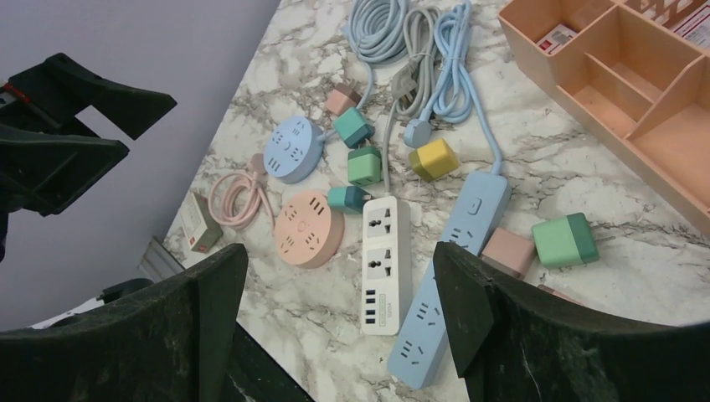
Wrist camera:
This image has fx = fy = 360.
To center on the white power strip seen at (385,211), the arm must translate right.
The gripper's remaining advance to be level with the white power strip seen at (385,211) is 0.188 metres.
